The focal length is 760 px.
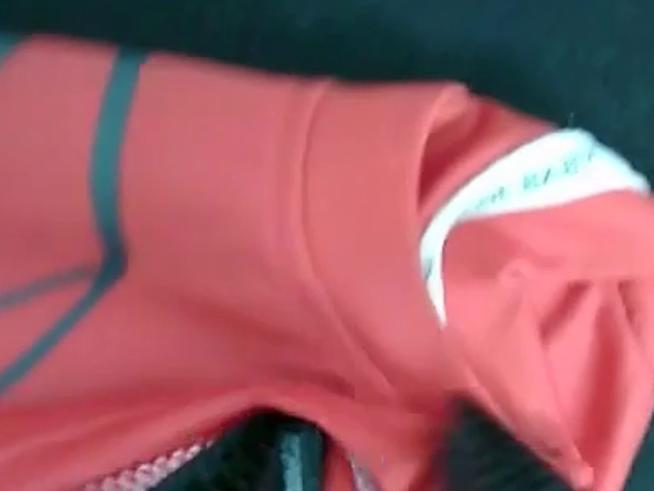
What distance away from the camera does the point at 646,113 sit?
0.466 ft

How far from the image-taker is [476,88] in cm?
14.2

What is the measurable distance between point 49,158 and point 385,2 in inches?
2.52

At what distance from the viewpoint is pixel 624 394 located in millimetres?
129

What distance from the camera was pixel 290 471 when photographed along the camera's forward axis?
0.119 meters

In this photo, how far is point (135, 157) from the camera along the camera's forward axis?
4.72 inches

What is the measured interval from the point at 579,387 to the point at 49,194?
9.4 cm

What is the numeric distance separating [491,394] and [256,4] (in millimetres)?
80

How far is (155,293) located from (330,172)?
3.5 centimetres

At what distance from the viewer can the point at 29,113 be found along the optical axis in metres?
0.121

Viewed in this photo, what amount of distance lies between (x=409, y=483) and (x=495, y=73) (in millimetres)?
76

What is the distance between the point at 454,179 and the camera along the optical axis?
120mm

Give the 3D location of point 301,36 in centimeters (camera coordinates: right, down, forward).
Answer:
(-0.4, -3.7, 14.1)

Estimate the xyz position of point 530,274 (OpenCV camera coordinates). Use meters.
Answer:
(0.034, 0.005, 0.127)

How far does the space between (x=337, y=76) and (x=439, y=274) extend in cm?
4.4

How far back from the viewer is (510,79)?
142 mm

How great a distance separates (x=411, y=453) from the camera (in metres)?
0.121

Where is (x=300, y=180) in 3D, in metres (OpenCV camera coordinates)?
(-0.004, -0.010, 0.119)
